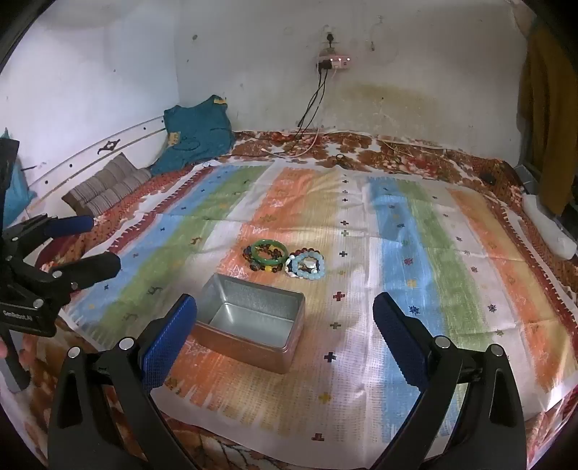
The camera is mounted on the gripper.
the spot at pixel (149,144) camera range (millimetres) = 985
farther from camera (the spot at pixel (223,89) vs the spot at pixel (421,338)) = spot at pixel (223,89)
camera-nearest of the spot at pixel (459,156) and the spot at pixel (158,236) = spot at pixel (158,236)
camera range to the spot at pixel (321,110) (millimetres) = 1010
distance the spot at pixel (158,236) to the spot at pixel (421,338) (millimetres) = 588
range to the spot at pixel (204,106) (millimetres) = 1093
